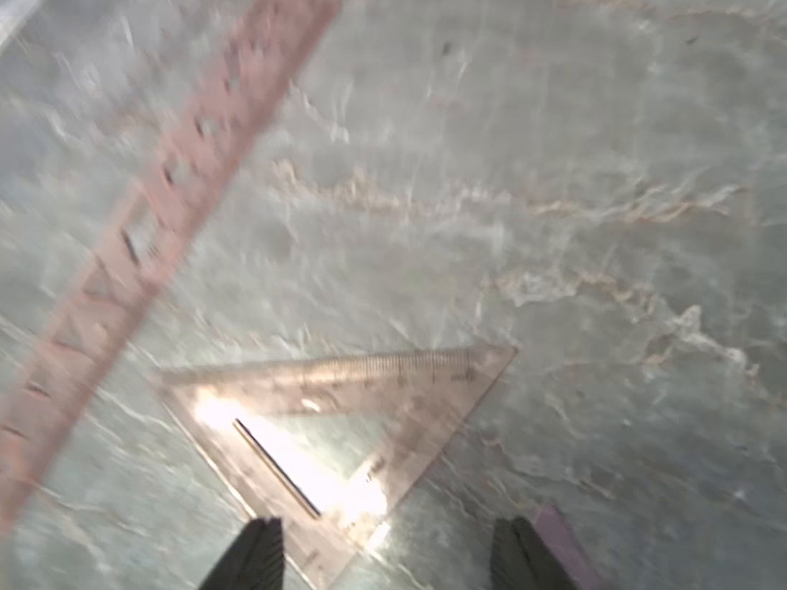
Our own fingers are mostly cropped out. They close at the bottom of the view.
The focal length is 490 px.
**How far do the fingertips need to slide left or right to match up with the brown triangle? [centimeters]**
1.1 centimetres left

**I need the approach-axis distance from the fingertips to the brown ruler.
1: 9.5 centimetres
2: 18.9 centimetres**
1

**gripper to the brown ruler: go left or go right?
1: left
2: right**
1

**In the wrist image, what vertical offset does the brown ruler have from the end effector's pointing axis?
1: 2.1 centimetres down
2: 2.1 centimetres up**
2

